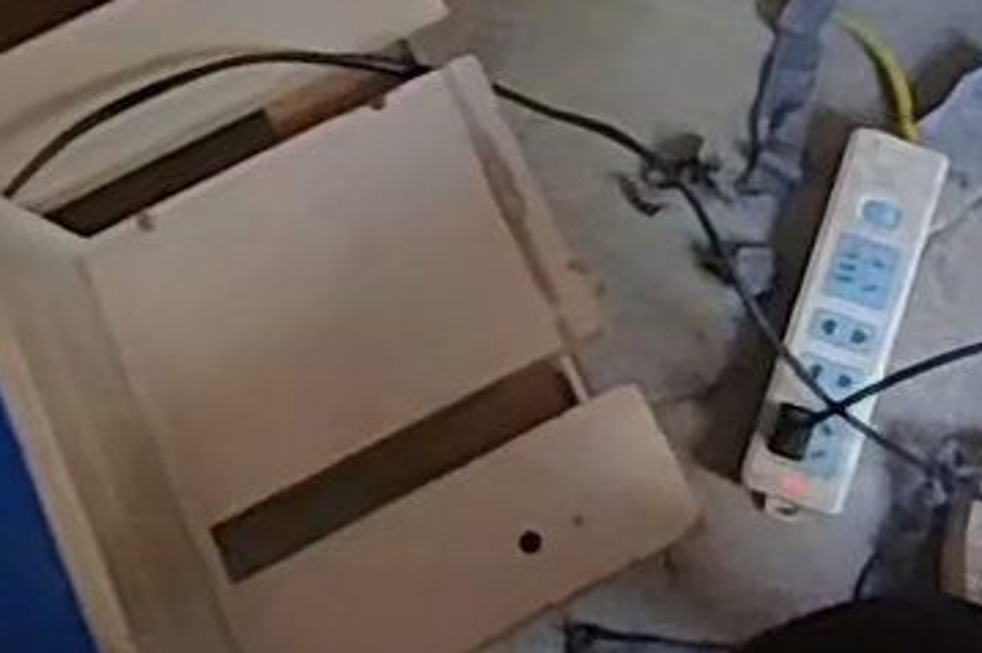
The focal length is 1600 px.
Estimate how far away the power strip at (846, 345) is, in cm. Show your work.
Endpoints: (898, 136), (781, 514)
Actual size ≈ 20.6 cm
Size in pixels = √((898 - 781)² + (514 - 136)²) = 396 px
Distance = focal length · actual size / size in pixels = 1600 · 20.6 / 396 = 83.2 cm
